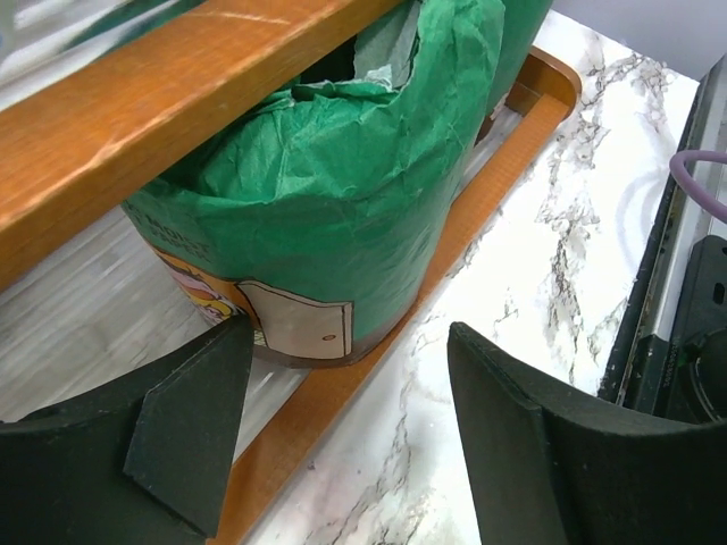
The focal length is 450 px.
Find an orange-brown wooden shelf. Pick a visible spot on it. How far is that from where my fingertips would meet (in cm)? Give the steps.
Where the fingertips would meet: pixel (347, 334), depth ~ 14.9 cm
Orange-brown wooden shelf: pixel (148, 102), depth ~ 6.8 cm
Ahead = object depth - fingertip depth = 6.8 - 14.9 = -8.1 cm
Right of the fingertips ~ -2.7 cm
Down from the fingertips ~ -4.6 cm
Straight-line distance = sqrt(ahead**2 + right**2 + down**2) = sqrt((-8.1)**2 + (-2.7)**2 + (-4.6)**2) = 9.7 cm
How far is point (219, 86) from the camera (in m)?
0.07
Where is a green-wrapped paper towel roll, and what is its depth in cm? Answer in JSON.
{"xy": [318, 193], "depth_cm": 8.1}
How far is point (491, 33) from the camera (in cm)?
9.8
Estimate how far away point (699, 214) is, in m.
0.30
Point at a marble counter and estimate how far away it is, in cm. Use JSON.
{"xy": [534, 261], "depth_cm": 26.1}
